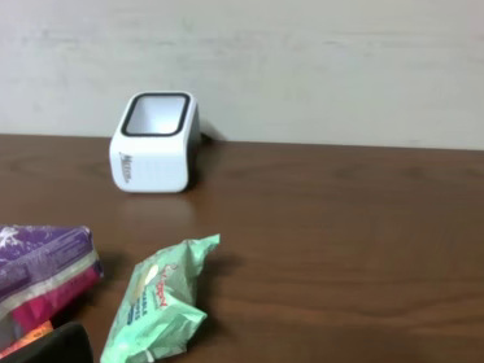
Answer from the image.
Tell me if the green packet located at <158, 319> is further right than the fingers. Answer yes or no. No
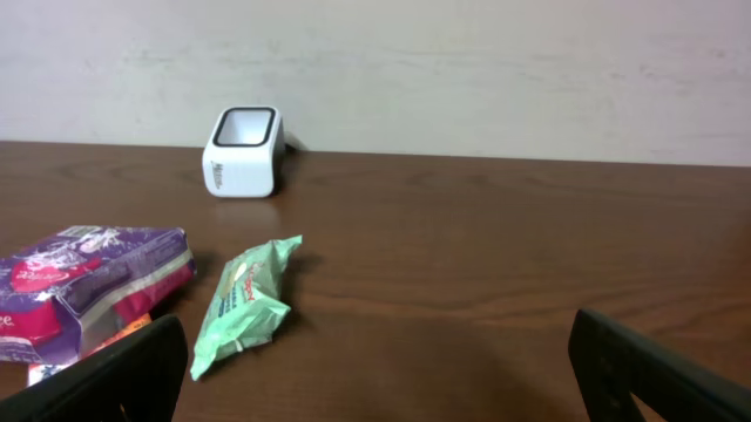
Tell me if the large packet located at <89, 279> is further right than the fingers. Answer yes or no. No
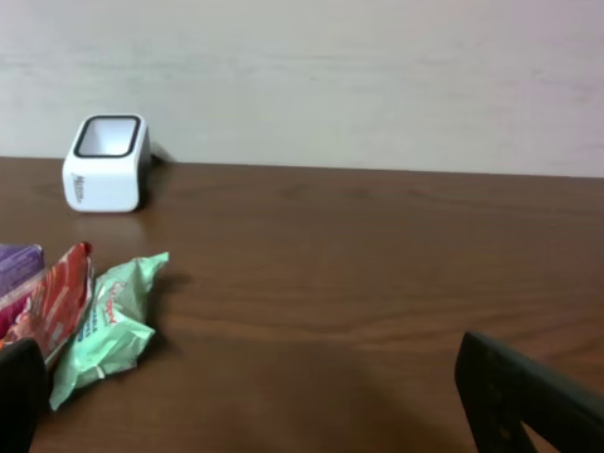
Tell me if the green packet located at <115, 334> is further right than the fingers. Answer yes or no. No
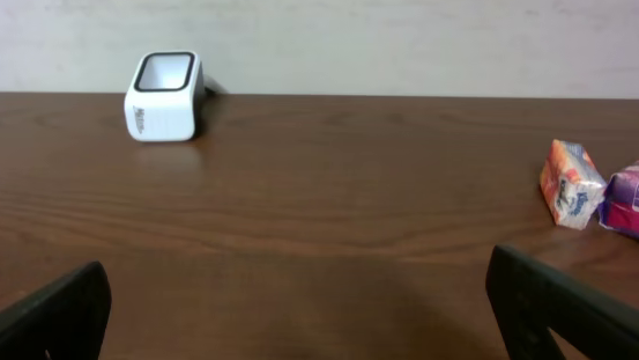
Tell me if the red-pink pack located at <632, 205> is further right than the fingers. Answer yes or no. Yes
